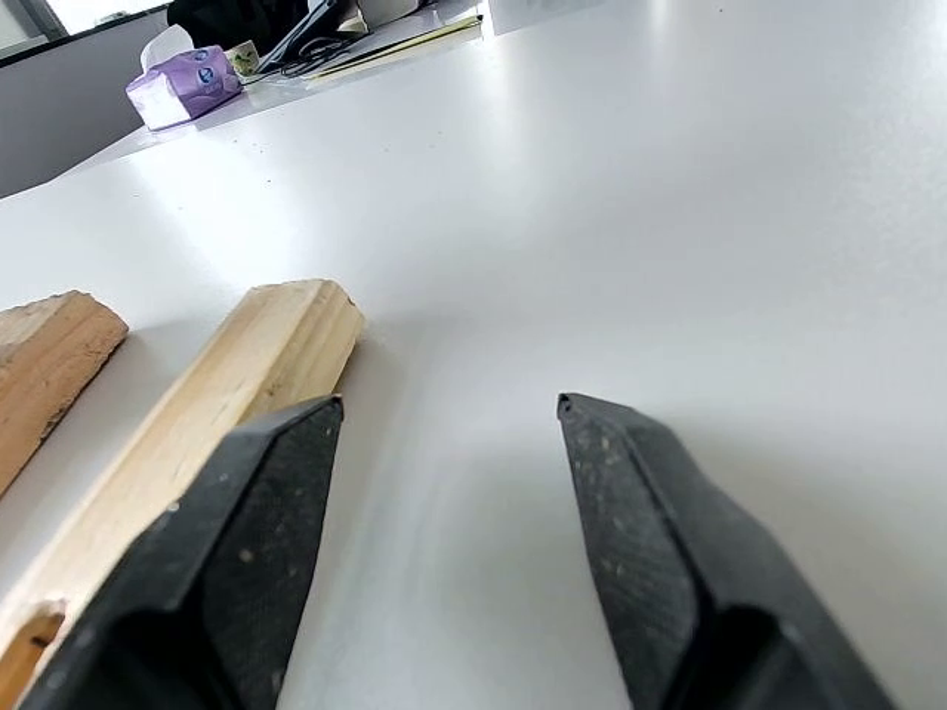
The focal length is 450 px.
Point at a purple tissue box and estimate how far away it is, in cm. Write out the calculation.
Position in the image: (188, 85)
Opposite edges: (138, 110), (229, 64)
Apparent size = sqrt((229 - 138)**2 + (110 - 64)**2) = 102 px
Real size ~ 14.2 cm
Depth = focal length * real size / apparent size = 450 * 14.2 / 102 = 62.6 cm
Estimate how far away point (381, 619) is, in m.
0.085
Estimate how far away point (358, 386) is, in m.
0.131
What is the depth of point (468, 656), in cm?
7.7
